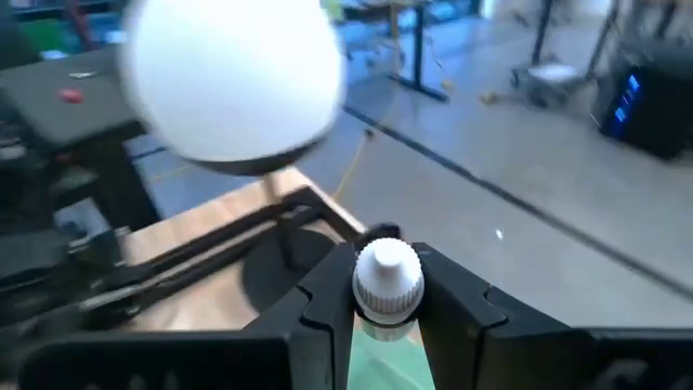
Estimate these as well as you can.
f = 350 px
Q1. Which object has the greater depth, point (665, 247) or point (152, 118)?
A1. point (665, 247)

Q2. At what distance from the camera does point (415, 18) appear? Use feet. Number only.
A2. 9.9

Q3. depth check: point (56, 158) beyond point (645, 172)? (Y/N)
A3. N

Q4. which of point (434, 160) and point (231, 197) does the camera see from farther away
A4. point (434, 160)

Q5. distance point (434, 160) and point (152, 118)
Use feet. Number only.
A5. 6.7

